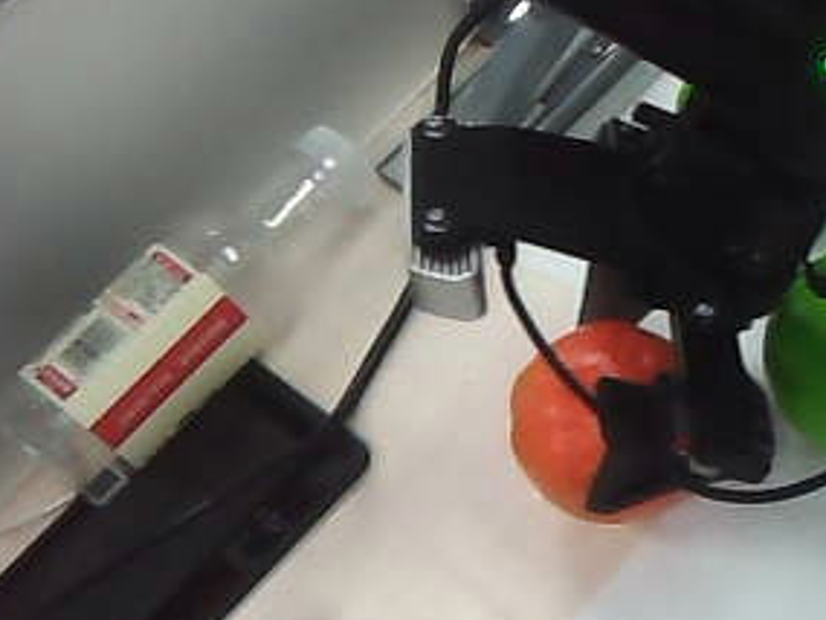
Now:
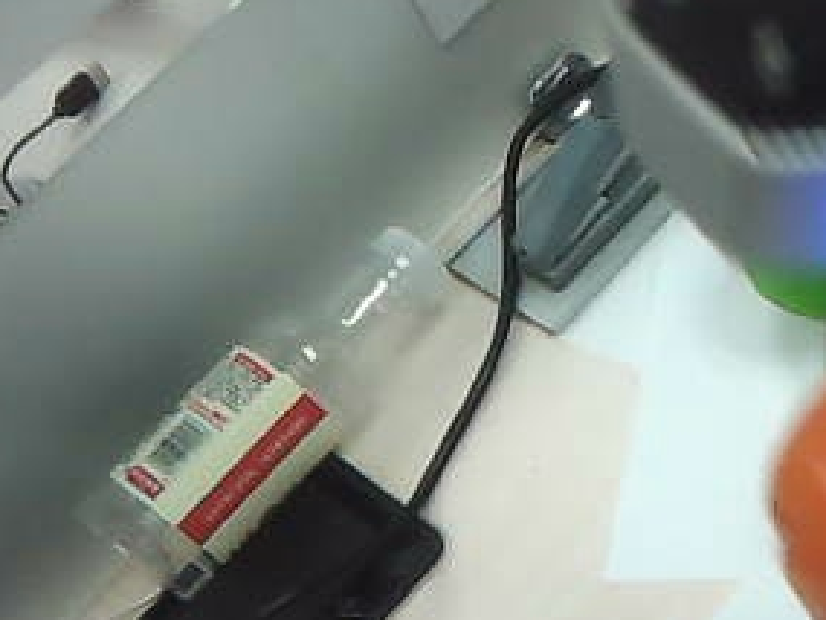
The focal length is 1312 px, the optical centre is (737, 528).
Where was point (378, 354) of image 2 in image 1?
[303, 259]
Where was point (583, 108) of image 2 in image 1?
[522, 10]
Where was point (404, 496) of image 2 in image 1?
[329, 406]
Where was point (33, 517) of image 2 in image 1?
out of view
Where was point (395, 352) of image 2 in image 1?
[323, 257]
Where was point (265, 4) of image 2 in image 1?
out of view
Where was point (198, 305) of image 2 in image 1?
[114, 199]
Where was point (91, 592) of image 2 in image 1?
[0, 496]
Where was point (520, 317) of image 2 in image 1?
hidden
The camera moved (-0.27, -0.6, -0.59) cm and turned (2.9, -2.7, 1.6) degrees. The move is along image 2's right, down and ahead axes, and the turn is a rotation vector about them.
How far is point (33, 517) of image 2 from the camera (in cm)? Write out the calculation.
In image 1: out of view, so can't triangulate
Depth by eye: about 61.5 cm
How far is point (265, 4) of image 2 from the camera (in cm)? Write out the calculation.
In image 1: out of view, so can't triangulate
Depth by eye: about 57.1 cm
